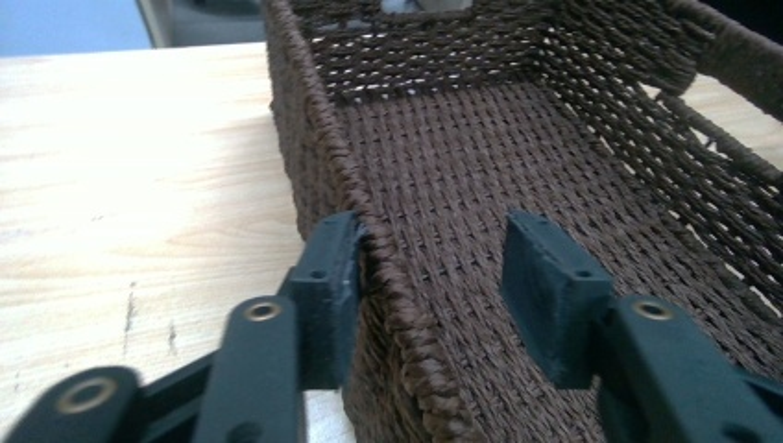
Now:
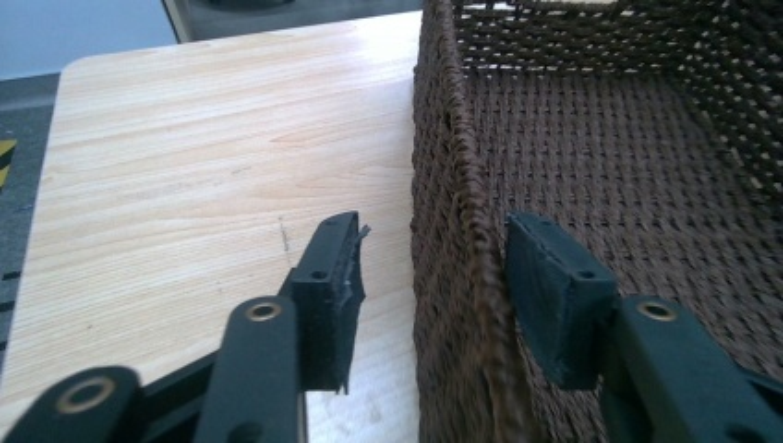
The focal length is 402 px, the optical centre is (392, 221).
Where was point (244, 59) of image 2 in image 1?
[154, 78]
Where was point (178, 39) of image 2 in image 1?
[152, 42]
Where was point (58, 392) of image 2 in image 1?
on the gripper
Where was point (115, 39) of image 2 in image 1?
[84, 35]
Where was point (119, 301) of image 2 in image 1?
out of view
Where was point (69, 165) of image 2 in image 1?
out of view
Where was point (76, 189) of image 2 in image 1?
out of view
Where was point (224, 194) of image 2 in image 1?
[72, 248]
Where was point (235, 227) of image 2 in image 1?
[70, 295]
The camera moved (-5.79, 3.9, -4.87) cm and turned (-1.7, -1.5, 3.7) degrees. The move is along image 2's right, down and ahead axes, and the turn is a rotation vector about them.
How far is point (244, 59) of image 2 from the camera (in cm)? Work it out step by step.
Same point in image 1: (154, 78)
Lens distortion: small
With the camera's turn undone = (154, 78) rotated by (1.7, 1.5, -3.7) degrees = (157, 82)
Shift in x = 157 - 244 = -87 px
Pixels from centre = 157 - 392 = -235 px
Depth = (focal length * move right - pixels from centre * move ahead) / shift = (402 * (-5.79) - (-235) * (-4.87)) / (-87) = (-2327.58 - 1144.45) / (-87) = -3472.03 / (-87) = 39.9 cm
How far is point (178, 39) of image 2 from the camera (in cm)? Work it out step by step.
Same point in image 1: (152, 42)
Lens distortion: small
With the camera's turn undone = (152, 42) rotated by (1.7, 1.5, -3.7) degrees = (152, 46)
Shift in x = 152 - 178 = -26 px
Pixels from centre = 152 - 392 = -240 px
Depth = (focal length * move right - pixels from centre * move ahead) / shift = (402 * (-5.79) - (-240) * (-4.87)) / (-26) = (-2327.58 - 1168.8) / (-26) = -3496.38 / (-26) = 134.5 cm
